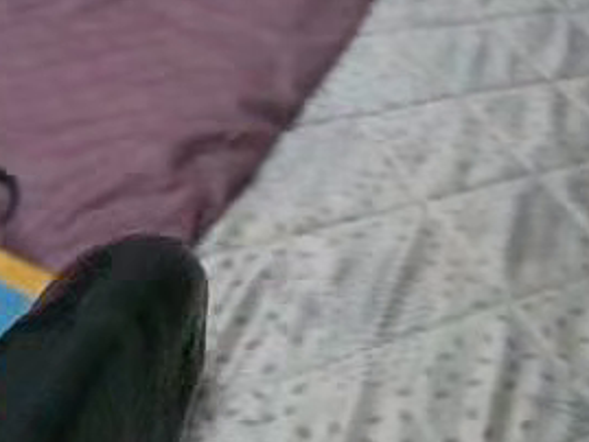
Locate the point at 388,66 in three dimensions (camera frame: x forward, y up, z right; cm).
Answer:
(72.2, 12.5, 7.7)

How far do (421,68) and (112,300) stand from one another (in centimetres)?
66.7

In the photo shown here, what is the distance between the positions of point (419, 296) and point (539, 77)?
0.294 metres

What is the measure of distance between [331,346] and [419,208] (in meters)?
0.138

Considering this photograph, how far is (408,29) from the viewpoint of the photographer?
0.769 metres

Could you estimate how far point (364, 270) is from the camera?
554 mm

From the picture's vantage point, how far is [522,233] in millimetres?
597

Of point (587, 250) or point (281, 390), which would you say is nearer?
point (281, 390)

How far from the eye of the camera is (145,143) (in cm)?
56.9

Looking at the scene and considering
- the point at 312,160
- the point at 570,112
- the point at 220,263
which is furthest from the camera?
the point at 570,112

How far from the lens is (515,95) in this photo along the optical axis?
718 millimetres

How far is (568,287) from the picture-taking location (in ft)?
1.843

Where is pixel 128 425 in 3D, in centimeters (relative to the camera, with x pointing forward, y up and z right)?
(8.0, -1.8, -1.4)

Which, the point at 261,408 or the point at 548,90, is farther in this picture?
the point at 548,90

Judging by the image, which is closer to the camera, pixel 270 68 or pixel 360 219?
pixel 360 219

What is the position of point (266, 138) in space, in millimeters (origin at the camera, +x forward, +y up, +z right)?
(621, 56, -18)

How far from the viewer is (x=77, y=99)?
23.77 inches

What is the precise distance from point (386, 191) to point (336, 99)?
105 mm

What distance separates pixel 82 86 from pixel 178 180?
11.2 centimetres

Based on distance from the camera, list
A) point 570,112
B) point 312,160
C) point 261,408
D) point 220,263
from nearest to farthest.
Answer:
point 261,408, point 220,263, point 312,160, point 570,112

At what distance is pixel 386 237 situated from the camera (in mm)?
578

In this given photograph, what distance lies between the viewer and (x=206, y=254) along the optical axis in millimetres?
550

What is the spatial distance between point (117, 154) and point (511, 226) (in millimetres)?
260
